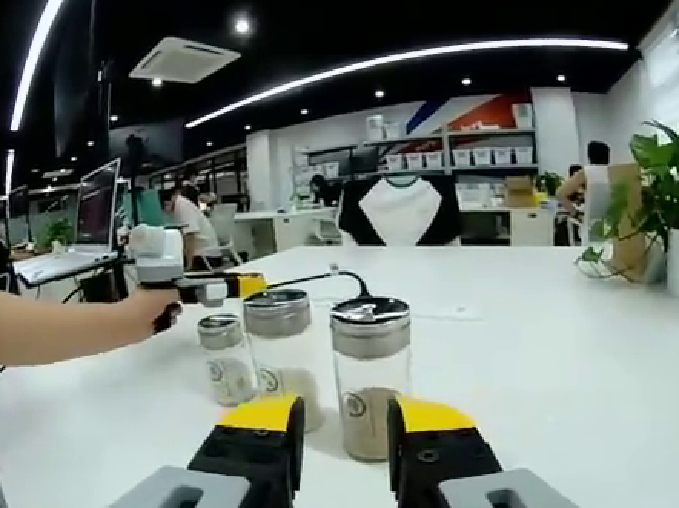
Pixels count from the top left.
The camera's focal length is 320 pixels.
Operator: So is the spot at pixel (354, 372) further from the camera than 0.3 feet, would you say?
Options: No | Yes
Robot: Yes
Operator: Guess how far the spot at pixel (304, 220) is from the lens.
Options: 12 feet | 7 feet
Robot: 12 feet
Operator: What's the distance to the spot at pixel (492, 134) from the camera position?
Options: 14 feet | 39 feet | 63 feet | 23 feet
Robot: 14 feet
Operator: Looking at this photo, what's the depth of the spot at pixel (169, 37)?
Options: 7 feet | 3 feet | 11 feet | 4 feet
Robot: 7 feet
Operator: I want to know how far the spot at pixel (501, 111) is from the spot at pixel (168, 42).
Options: 8 feet | 28 feet | 15 feet | 4 feet
Robot: 15 feet
Operator: How far apart are the spot at pixel (354, 372) and the spot at pixel (169, 37) in real space, point to point?
Options: 21 feet | 10 feet
Robot: 10 feet
